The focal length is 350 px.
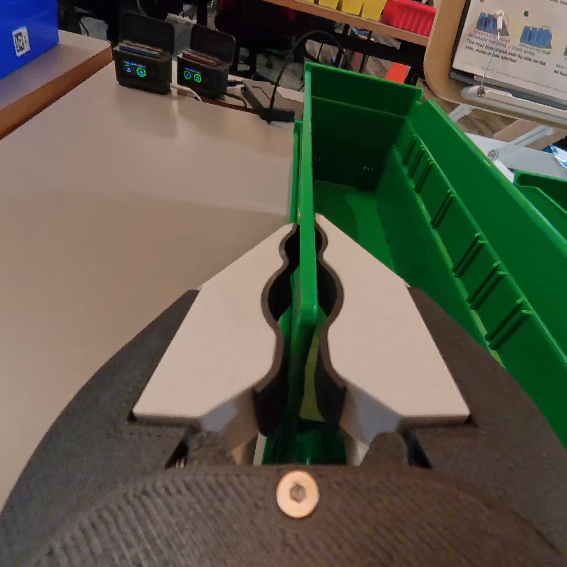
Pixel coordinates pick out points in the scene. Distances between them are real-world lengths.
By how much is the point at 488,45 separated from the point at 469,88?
0.175ft

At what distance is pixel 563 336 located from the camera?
0.130 metres

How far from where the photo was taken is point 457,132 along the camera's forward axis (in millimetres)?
224

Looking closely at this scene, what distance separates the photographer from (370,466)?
58 millimetres

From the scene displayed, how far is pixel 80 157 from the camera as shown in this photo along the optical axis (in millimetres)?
383

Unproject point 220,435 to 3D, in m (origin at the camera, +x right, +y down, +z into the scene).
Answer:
(-0.011, 0.027, 0.067)

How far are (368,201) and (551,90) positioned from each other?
13.69 inches

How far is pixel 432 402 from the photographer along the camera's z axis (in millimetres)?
67

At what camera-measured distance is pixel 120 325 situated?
0.840 ft

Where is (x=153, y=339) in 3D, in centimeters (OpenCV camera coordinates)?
(-2.9, 1.2, 8.3)

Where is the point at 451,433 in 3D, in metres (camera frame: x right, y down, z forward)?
(0.030, 0.026, 0.063)

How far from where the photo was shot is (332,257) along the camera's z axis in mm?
107

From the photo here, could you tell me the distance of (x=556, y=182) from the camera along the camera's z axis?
36.4 centimetres

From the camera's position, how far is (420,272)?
0.755 feet
